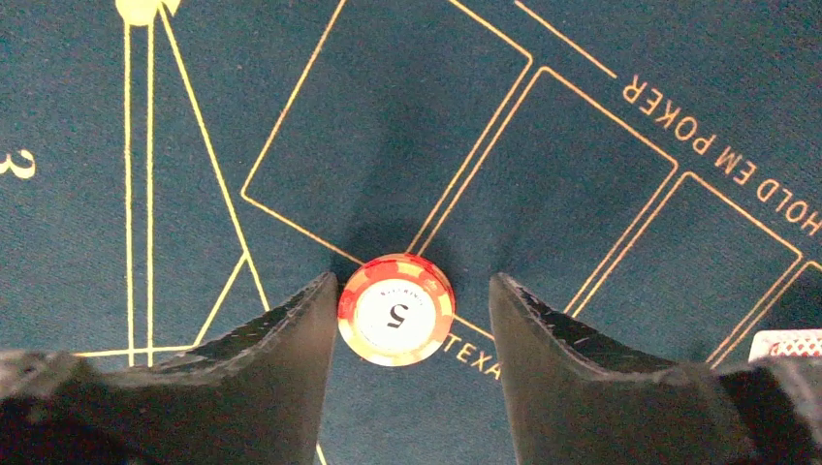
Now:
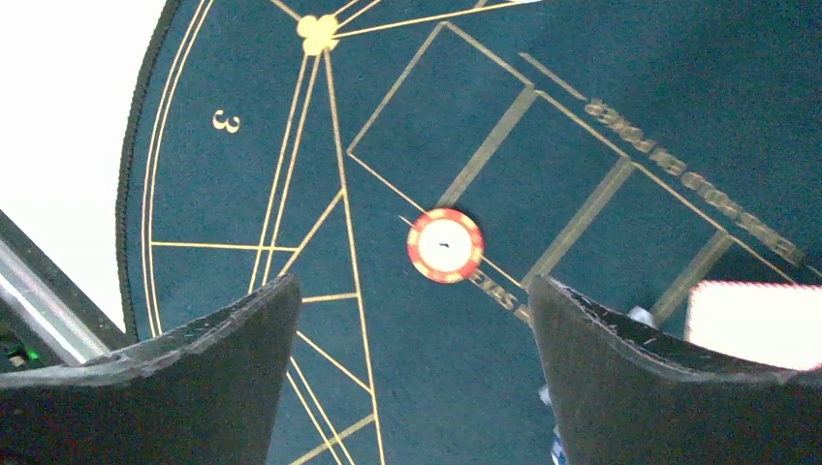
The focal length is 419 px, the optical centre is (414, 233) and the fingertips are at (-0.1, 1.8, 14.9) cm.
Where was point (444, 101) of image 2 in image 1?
[392, 95]
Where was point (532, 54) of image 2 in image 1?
[533, 7]
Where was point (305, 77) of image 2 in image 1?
[136, 70]
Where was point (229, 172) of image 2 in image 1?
[42, 245]
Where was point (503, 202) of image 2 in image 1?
[494, 247]
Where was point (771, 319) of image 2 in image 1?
out of view
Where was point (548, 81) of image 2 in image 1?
[559, 51]
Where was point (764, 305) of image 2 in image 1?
out of view
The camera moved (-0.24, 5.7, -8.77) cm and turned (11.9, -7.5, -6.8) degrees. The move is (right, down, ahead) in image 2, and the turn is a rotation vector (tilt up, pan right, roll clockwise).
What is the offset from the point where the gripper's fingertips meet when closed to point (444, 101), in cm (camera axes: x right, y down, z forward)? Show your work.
Same point in image 1: (392, 95)
Lens distortion: small
Without the rotation = (392, 95) rotated by (-11.9, 7.5, 6.8) degrees = (458, 188)
Disparity in y = 188 - 101 = 87 px
Pixels from centre = 188 - 233 = -45 px
Depth = (focal length * move down - pixels from centre * move ahead) / disparity = (419 * 5.7 - (-45) * (-8.77)) / 87 = (2388.3 - 394.65) / 87 = 1993.65 / 87 = 22.9 cm
Right of the camera = (x - centre x) * depth / focal length = (444 - 414) * 22.9 / 419 = 1.6 cm
Down from the camera = (y - centre y) * depth / focal length = (101 - 233) * 22.9 / 419 = -7.2 cm
From the fingertips = (right, down, depth) - fingertips = (1.6, -7.2, 22.9) - (-0.1, 1.8, 14.9) = (1.7, -9.0, 8.0) cm
If I closed now, would that point be between the fingertips? no
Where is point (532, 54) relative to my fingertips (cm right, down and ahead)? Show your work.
Same point in image 1: (533, 7)
Lens distortion: small
Without the rotation = (533, 7) rotated by (-11.9, 7.5, 6.8) degrees = (603, 119)
Disparity in x = 603 - 532 = 71 px
Pixels from centre = 603 - 414 = 189 px
Depth = (focal length * move right - pixels from centre * move ahead) / disparity = (419 * (-0.24) - 189 * (-8.77)) / 71 = (-100.56 - (-1657.53)) / 71 = 1556.97 / 71 = 21.9 cm
Right of the camera = (x - centre x) * depth / focal length = (532 - 414) * 21.9 / 419 = 6.2 cm
Down from the camera = (y - centre y) * depth / focal length = (54 - 233) * 21.9 / 419 = -9.4 cm
From the fingertips = (right, down, depth) - fingertips = (6.2, -9.4, 21.9) - (-0.1, 1.8, 14.9) = (6.3, -11.2, 7.0) cm
If I closed now, would that point be between the fingertips? no
